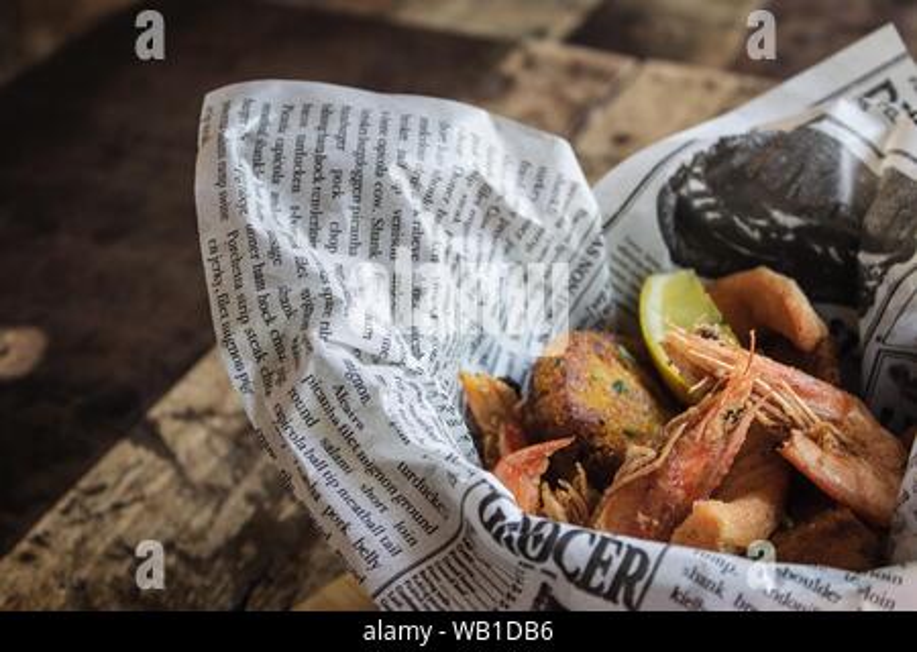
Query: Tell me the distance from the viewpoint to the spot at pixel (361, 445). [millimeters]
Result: ~541 millimeters.
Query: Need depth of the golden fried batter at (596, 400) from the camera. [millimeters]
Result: ~603 millimeters.
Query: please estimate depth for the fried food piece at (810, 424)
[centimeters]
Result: ~58.4 centimeters.
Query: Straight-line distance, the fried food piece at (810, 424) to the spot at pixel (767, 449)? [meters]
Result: ~0.016 meters.
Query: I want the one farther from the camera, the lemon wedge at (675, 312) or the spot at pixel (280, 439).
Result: The lemon wedge at (675, 312).
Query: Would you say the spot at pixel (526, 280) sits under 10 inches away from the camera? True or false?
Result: False.
